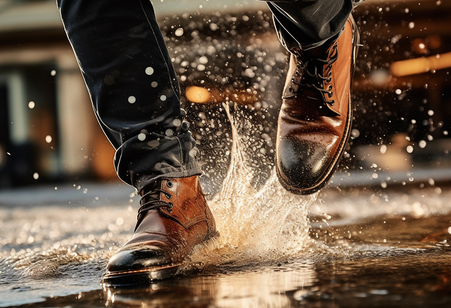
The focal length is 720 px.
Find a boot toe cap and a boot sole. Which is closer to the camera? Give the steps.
Boot toe cap: pixel (138, 259), depth ~ 86.3 cm
Boot sole: pixel (343, 141), depth ~ 118.4 cm
Compare the depths: 86.3 < 118.4
Closer to the camera: boot toe cap
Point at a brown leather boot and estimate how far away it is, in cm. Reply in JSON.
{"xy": [316, 113], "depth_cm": 116.4}
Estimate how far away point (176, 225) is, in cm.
94.5
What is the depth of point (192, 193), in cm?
99.3
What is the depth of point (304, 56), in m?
1.128
